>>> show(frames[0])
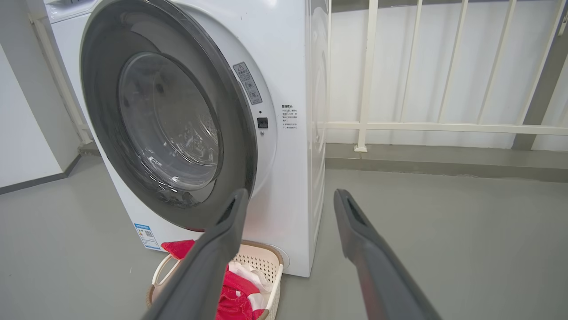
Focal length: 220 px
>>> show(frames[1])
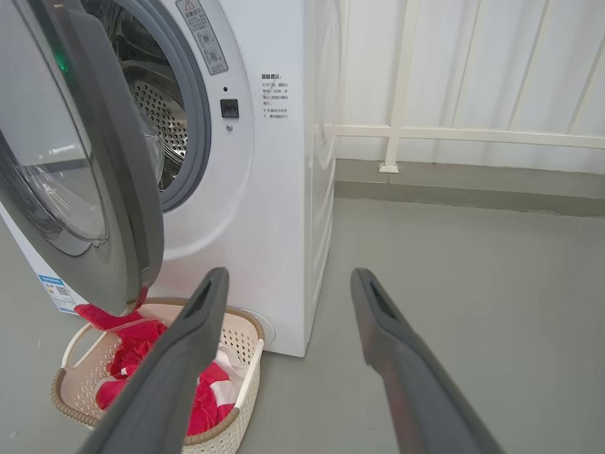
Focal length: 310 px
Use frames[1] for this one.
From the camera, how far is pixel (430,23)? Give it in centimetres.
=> approx. 115.7 cm
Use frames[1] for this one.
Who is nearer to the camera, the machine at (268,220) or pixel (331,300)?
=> the machine at (268,220)
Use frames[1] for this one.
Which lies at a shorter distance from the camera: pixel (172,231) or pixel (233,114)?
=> pixel (233,114)
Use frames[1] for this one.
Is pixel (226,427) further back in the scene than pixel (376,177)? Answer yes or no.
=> no
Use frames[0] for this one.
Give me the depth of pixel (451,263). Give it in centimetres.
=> approx. 66.4 cm
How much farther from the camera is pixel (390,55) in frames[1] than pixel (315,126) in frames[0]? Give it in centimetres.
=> 67.6 cm
